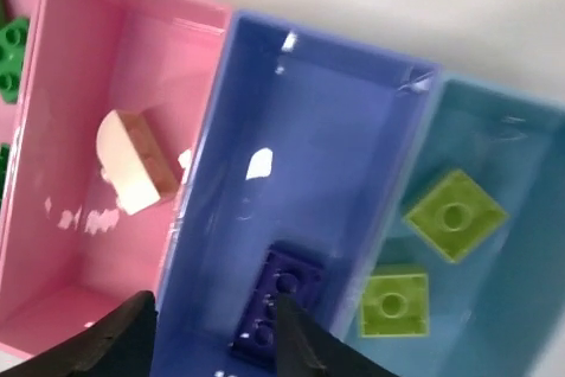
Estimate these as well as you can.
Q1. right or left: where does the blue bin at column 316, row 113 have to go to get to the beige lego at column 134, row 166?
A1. left

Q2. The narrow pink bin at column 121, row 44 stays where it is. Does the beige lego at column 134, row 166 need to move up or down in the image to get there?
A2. up

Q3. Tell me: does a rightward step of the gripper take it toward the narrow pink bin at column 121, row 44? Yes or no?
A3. no

